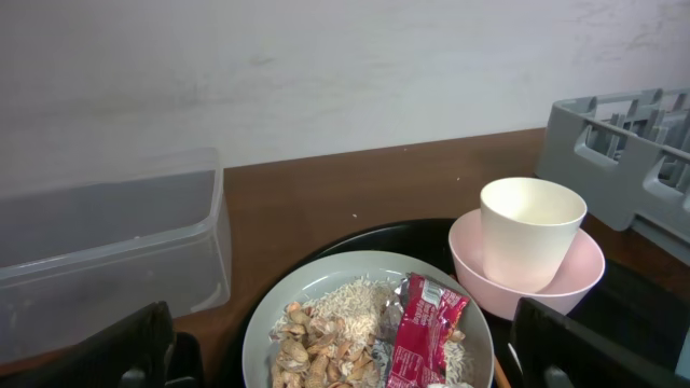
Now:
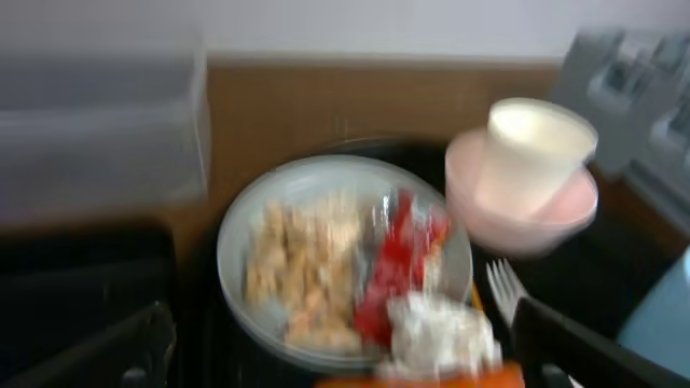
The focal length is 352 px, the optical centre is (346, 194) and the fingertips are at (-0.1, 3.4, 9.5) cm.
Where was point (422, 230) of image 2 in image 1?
[437, 314]
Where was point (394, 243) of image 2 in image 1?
[409, 331]
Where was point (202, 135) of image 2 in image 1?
[222, 243]
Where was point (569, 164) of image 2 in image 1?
[567, 231]
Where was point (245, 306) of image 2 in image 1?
out of view
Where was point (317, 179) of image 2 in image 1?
[332, 276]
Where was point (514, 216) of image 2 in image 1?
[527, 287]
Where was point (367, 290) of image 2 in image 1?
[389, 385]
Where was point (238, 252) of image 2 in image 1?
[263, 360]
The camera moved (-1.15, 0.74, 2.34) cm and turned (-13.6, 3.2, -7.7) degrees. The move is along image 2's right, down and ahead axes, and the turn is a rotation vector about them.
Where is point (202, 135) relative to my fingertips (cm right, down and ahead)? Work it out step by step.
Same point in image 1: (222, 243)
Lens distortion: small, but the parallax is too slight for a reliable depth
Estimated depth ≈ 28.4 cm
Right of the camera = (x - centre x) × depth / focal length = (202 - 346) × 28.4 / 352 = -11.6 cm
Down from the camera = (y - centre y) × depth / focal length = (135 - 194) × 28.4 / 352 = -4.8 cm
Offset = (right, down, depth) - fingertips = (-11.6, -4.8, 28.4) - (-0.1, 3.4, 9.5) = (-11.5, -8.2, 18.9) cm
Is that point where the fingertips would close? no
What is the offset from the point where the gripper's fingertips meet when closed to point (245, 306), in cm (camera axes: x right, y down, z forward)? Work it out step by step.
Same point in image 1: out of view, so can't triangulate
Estimated depth ≈ 22.8 cm
Right of the camera = (x - centre x) × depth / focal length = (245 - 346) × 22.8 / 352 = -6.5 cm
Down from the camera = (y - centre y) × depth / focal length = (306 - 194) × 22.8 / 352 = 7.3 cm
Offset = (right, down, depth) - fingertips = (-6.5, 7.3, 22.8) - (-0.1, 3.4, 9.5) = (-6.4, 3.9, 13.3) cm
Is that point where the fingertips would close? no
